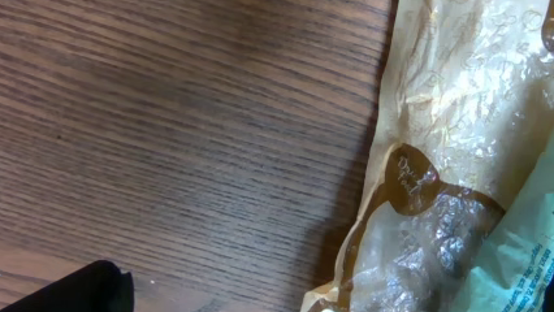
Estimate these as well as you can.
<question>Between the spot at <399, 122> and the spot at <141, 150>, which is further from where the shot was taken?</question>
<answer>The spot at <141, 150></answer>
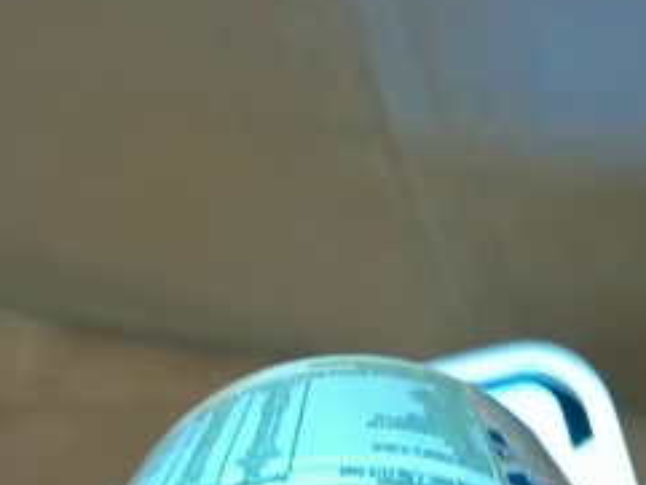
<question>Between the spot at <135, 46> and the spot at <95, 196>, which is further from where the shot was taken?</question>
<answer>The spot at <95, 196></answer>
